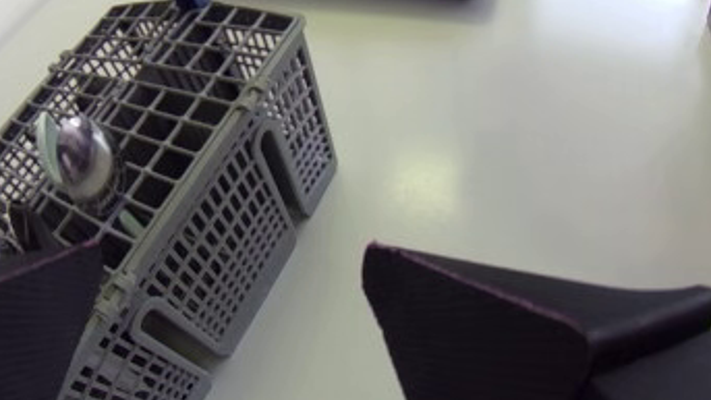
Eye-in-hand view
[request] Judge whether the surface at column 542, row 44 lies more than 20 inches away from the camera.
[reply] no
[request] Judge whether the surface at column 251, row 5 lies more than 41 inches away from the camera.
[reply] no
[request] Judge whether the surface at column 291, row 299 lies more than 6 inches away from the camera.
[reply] yes
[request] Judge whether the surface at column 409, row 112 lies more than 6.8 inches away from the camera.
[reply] yes
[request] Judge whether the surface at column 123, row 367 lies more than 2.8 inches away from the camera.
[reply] yes
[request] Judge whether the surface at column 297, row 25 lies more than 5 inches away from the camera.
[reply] yes
